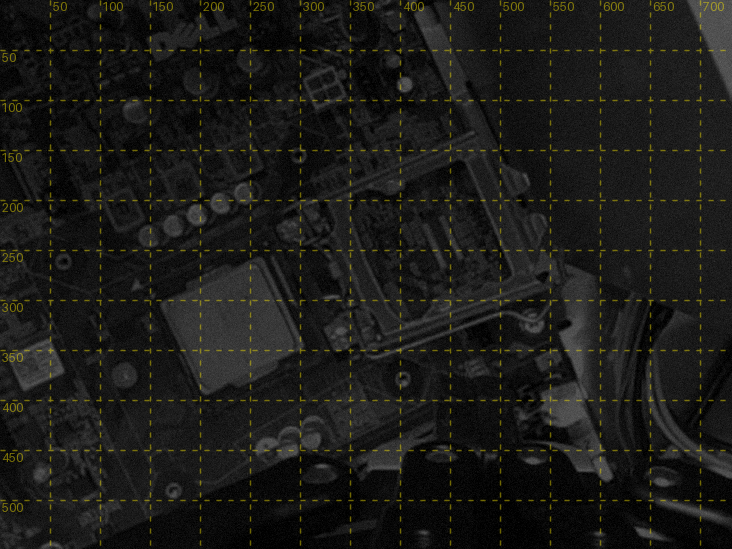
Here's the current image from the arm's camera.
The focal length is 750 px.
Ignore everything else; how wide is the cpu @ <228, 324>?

3.3 cm

